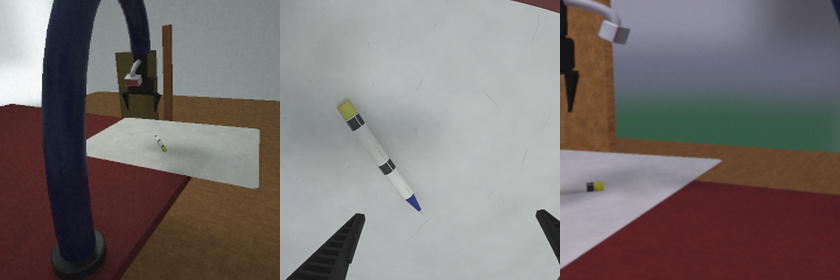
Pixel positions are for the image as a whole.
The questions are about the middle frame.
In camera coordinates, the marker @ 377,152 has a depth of 233 mm.
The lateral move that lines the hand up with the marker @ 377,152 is 61 mm left.
